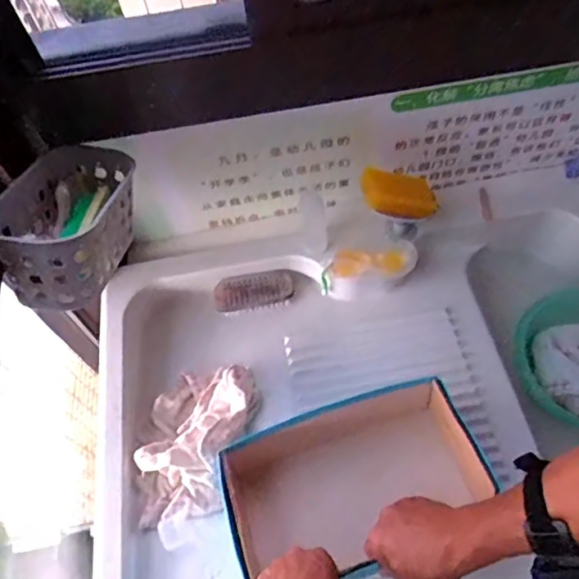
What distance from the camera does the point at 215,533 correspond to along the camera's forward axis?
2.348 ft

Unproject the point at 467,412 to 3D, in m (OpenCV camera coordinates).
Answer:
(0.243, 0.168, 0.770)

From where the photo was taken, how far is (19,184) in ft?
2.071

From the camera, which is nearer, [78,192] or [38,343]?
[78,192]

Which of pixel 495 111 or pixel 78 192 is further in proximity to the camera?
pixel 495 111

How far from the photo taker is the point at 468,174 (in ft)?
2.982

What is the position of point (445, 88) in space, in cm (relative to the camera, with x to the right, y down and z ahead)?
(20.6, -26.7, 73.3)

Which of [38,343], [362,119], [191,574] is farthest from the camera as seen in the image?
[38,343]

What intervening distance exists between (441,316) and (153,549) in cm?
51.0

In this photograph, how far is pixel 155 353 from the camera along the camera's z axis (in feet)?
2.715

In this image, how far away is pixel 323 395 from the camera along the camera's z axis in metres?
0.818

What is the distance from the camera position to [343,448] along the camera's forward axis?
0.729 meters

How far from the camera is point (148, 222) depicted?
910 mm

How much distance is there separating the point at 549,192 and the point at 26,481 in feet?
3.891

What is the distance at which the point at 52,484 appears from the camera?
4.102 ft

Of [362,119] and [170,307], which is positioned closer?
[362,119]

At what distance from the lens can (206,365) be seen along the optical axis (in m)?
0.837

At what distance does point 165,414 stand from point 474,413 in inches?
16.81

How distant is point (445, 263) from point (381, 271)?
0.151 m

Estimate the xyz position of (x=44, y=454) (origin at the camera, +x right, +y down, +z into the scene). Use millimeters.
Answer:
(-534, 360, 1254)

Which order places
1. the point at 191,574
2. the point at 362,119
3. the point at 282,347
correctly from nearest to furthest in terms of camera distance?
the point at 191,574 → the point at 362,119 → the point at 282,347

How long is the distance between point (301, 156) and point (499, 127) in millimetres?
303

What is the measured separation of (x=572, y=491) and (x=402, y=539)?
0.184 metres
